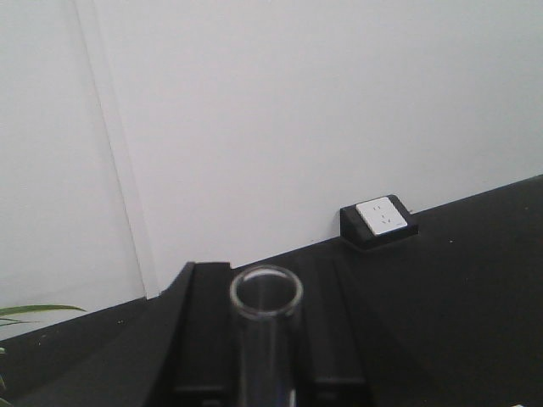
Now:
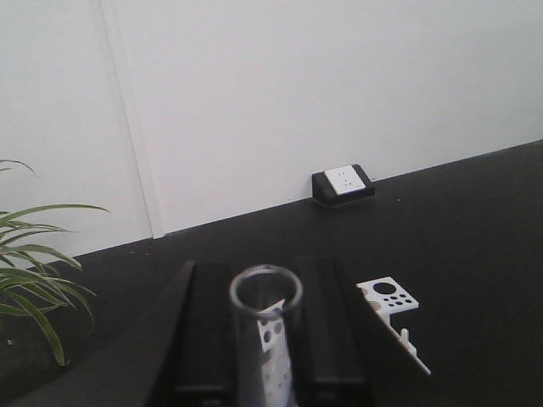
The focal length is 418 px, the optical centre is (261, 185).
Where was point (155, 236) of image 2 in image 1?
[149, 296]
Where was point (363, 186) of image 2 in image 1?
[404, 223]
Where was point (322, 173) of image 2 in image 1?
[353, 207]
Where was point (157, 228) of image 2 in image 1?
[151, 286]
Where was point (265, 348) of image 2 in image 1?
moved
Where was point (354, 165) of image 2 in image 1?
[390, 197]
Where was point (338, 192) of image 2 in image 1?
[376, 233]
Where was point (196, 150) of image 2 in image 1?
[201, 185]
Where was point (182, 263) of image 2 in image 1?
hidden
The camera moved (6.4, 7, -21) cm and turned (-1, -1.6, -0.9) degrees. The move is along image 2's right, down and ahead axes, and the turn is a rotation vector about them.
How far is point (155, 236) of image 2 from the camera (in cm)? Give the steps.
Same point in image 1: (149, 296)
Lens distortion: small
With the camera's turn undone = (149, 296) rotated by (1, 1.6, 0.9) degrees = (160, 286)
Parallax in y = 286 − 236 = 50 px
Pixels from centre = 286 − 185 = 101 px
Depth = (focal length × move down − pixels from centre × move ahead) ÷ parallax = (418 × 7 − 101 × (-21)) ÷ 50 = (2926 − (-2121)) ÷ 50 = 5047 ÷ 50 = 100.9 cm
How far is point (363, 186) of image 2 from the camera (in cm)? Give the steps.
Same point in image 1: (404, 223)
Lens distortion: small
With the camera's turn undone = (404, 223) rotated by (1, 1.6, 0.9) degrees = (416, 218)
Parallax in x = 416 − 363 = 53 px
Pixels from centre = 416 − 261 = 155 px
Depth = (focal length × move right − pixels from centre × move ahead) ÷ parallax = (418 × 6.4 − 155 × (-21)) ÷ 53 = (2675.2 − (-3255)) ÷ 53 = 5930.2 ÷ 53 = 111.9 cm
